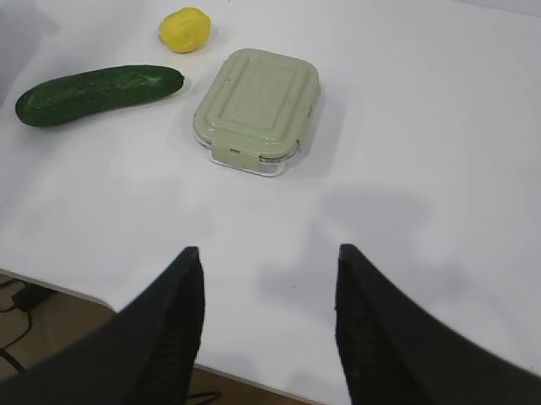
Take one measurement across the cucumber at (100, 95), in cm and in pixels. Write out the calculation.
Real span ≈ 4.1 cm
Endpoints: (94, 71), (104, 111)
Span in pixels = √((104 - 94)² + (111 - 71)²) = 41 px
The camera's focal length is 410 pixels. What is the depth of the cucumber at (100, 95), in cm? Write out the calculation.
Distance from the camera = focal length · real span / span in pixels = 410 · 4.1 / 41 = 41.0 cm
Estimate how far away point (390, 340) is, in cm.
7.3
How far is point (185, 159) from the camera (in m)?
0.429
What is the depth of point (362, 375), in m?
0.093
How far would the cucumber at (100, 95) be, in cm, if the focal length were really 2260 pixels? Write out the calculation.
Distance from the camera = focal length · real span / span in pixels = 2260 · 4.1 / 41 = 226.0 cm
